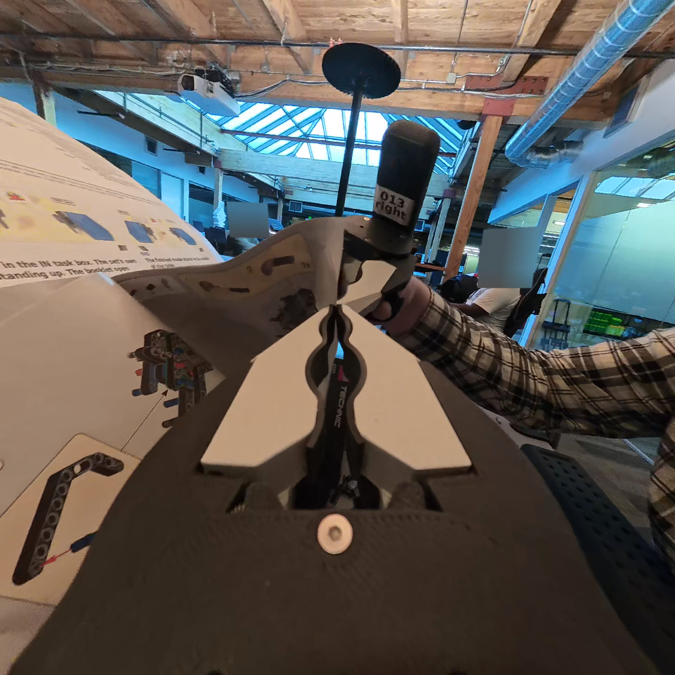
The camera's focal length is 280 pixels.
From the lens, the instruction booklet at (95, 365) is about 5.5 inches away.
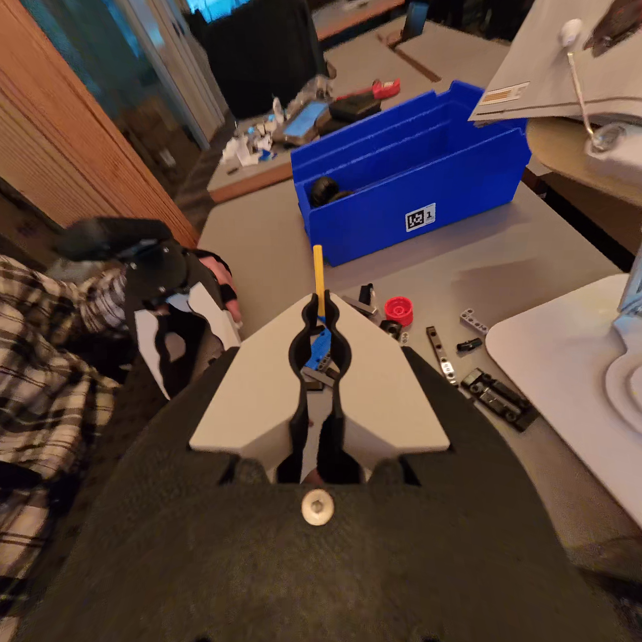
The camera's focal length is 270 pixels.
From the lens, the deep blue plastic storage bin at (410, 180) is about 12.2 inches away.
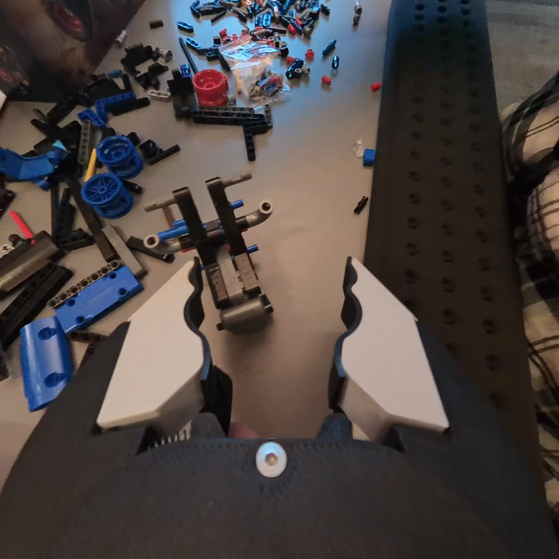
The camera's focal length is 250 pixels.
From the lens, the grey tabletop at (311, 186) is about 8.6 inches away.
